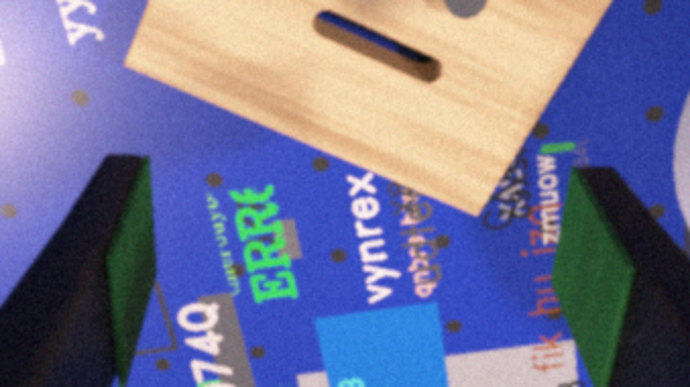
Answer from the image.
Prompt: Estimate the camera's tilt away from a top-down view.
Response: 28 degrees

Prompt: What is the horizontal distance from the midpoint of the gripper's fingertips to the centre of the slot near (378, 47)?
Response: 1.1 cm

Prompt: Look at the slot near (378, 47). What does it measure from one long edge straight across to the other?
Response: 0.7 cm

